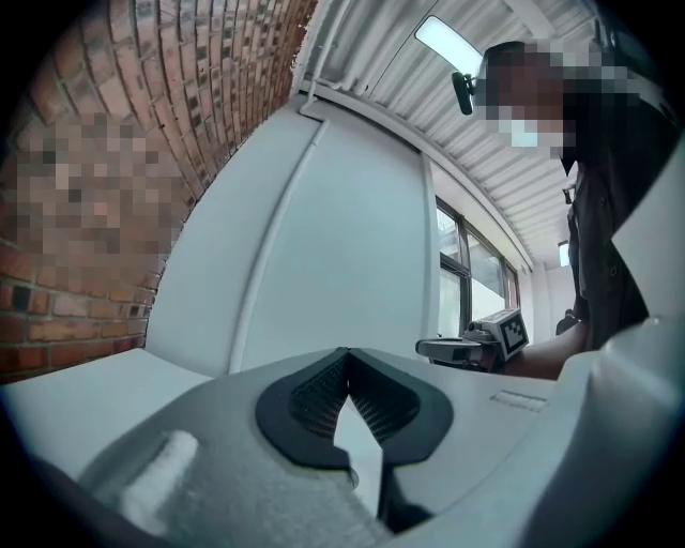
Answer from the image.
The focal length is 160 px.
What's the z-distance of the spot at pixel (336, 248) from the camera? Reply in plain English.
I'd say 75.6 centimetres.
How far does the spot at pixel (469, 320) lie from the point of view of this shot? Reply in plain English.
The camera is 144.3 centimetres from the spot at pixel (469, 320).
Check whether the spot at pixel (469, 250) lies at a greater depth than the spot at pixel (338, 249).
Yes.
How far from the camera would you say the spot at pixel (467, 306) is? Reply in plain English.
Around 151.0 centimetres.
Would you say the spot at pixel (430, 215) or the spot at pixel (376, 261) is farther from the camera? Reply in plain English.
Probably the spot at pixel (430, 215).
